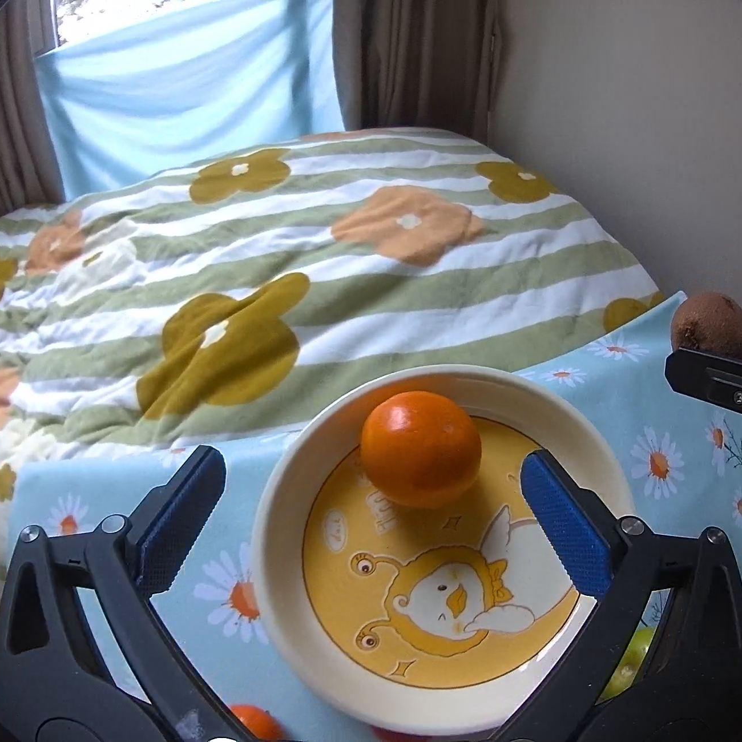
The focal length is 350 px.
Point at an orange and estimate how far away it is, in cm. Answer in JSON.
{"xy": [420, 448], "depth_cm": 14.8}
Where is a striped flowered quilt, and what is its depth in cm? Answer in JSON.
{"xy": [263, 257], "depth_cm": 58.7}
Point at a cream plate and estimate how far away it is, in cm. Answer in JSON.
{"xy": [286, 491], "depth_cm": 15.9}
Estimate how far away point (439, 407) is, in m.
0.16
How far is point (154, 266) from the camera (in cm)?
58.6
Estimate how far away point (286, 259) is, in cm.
58.7
